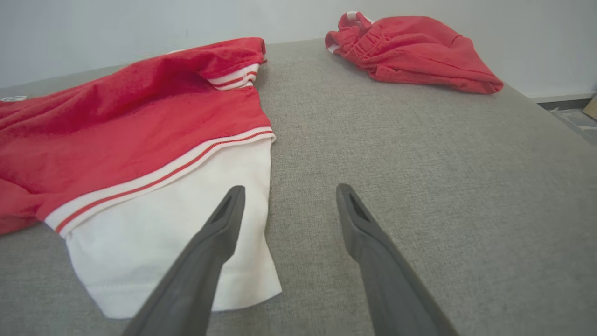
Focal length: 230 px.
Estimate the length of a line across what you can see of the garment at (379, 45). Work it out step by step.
Actual span ≈ 19.1 cm
Edge pixels: (325, 39), (480, 58)
Span in the image = sqrt((480 - 325)^2 + (58 - 39)^2) = 156 px
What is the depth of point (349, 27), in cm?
28.6
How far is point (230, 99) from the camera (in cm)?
22.1
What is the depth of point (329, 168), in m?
0.174
